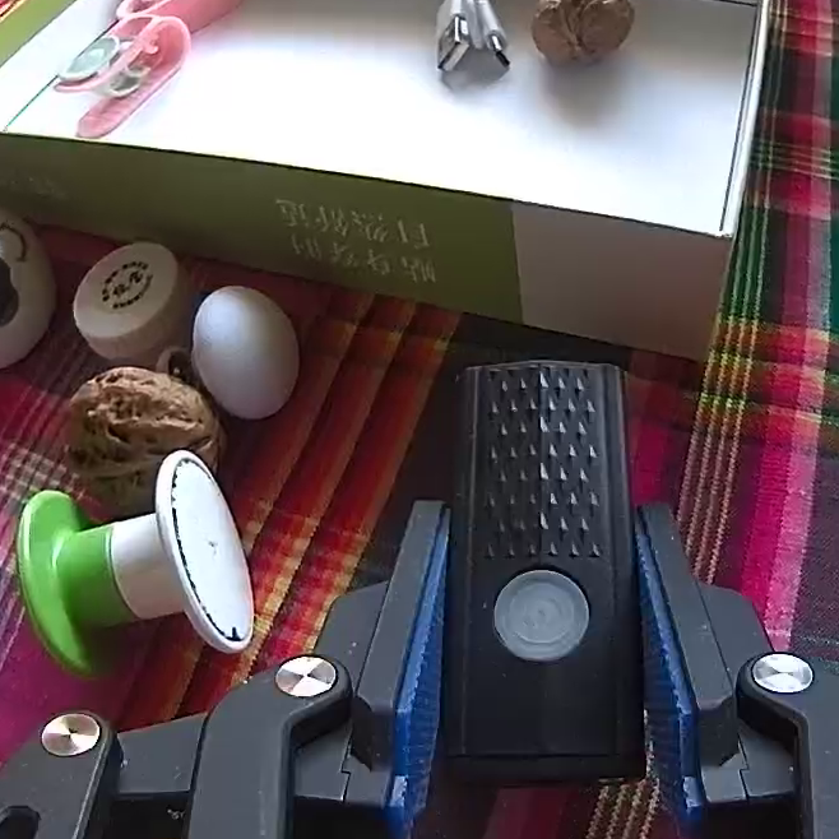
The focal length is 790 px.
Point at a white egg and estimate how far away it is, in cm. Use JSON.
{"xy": [244, 344], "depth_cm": 13.6}
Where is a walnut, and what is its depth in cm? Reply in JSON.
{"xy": [584, 17], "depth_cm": 19.8}
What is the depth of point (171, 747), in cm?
6.8
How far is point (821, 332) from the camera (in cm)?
15.7
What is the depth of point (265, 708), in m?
0.071
